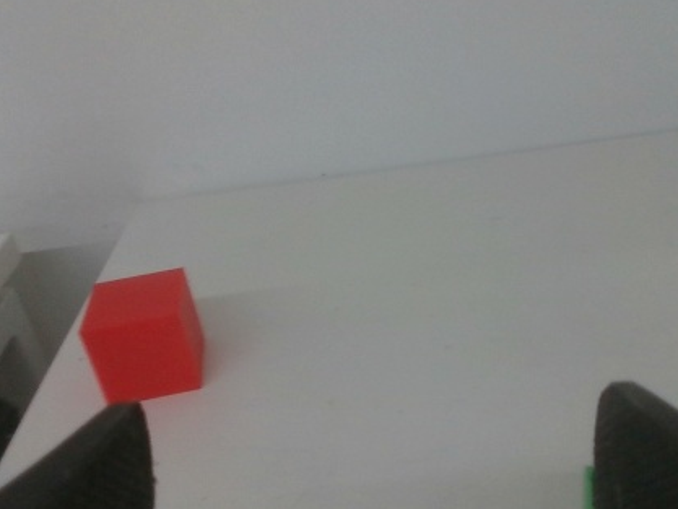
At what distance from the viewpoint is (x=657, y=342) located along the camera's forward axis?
40.2 centimetres

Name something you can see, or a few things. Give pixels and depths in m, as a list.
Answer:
- red cube (145, 335): 0.401 m

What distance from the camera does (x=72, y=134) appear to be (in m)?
0.65

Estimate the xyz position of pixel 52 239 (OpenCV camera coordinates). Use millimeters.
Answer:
(-270, -14, 705)

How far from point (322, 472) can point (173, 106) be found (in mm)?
389

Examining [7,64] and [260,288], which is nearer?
[260,288]

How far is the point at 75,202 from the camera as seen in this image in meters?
0.69

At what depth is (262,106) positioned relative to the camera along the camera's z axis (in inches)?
25.12

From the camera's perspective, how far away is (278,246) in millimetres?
581

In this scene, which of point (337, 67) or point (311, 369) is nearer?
point (311, 369)

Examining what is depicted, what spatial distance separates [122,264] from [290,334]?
0.664ft

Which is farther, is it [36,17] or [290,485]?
[36,17]

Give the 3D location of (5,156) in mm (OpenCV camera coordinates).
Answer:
(-295, -87, 663)

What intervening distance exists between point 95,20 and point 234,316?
0.28 m

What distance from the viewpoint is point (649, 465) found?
0.320ft

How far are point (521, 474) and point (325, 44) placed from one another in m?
0.40

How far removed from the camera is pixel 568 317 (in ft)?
1.43

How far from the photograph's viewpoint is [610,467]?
11.0 cm
